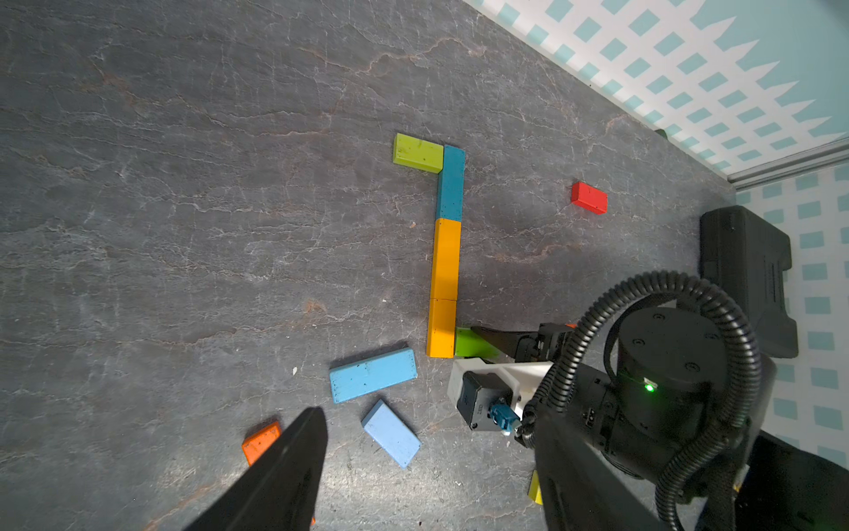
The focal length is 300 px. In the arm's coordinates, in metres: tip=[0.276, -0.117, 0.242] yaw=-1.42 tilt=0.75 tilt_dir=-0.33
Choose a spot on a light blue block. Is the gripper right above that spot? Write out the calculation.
Light blue block: pixel (391, 434)
Where the gripper would land: (339, 350)
Error right in the picture: about 0.053 m
Error up in the picture: about -0.077 m
Picture right, in the arm's axes = (cos(yaw), sin(yaw)) = (cos(-1.42), sin(-1.42)) = (0.150, -0.989)
Picture up, in the arm's axes = (-sin(yaw), cos(yaw)) = (0.989, 0.150)
Move = error right * picture right + error up * picture up = 0.053 * (0.150, -0.989) + (-0.077) * (0.989, 0.150) = (-0.068, -0.064) m
New position = tip + move = (0.276, -0.117) + (-0.068, -0.064) = (0.208, -0.181) m
Length of the move = sqrt((-0.068)^2 + (-0.064)^2) = 0.093 m
Lined up (within 0.02 m)? 0.093 >= 0.02, so no
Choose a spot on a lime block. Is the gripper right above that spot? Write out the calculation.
Lime block: pixel (417, 151)
Where the gripper would land: (339, 350)
Error right in the picture: about 0.076 m
Error up in the picture: about 0.212 m
Picture right, in the arm's axes = (cos(yaw), sin(yaw)) = (cos(-1.42), sin(-1.42)) = (0.150, -0.989)
Picture up, in the arm's axes = (-sin(yaw), cos(yaw)) = (0.989, 0.150)
Move = error right * picture right + error up * picture up = 0.076 * (0.150, -0.989) + 0.212 * (0.989, 0.150) = (0.221, -0.043) m
New position = tip + move = (0.276, -0.117) + (0.221, -0.043) = (0.497, -0.160) m
Length of the move = sqrt(0.221^2 + (-0.043)^2) = 0.225 m
Lined up (within 0.02 m)? 0.225 >= 0.02, so no
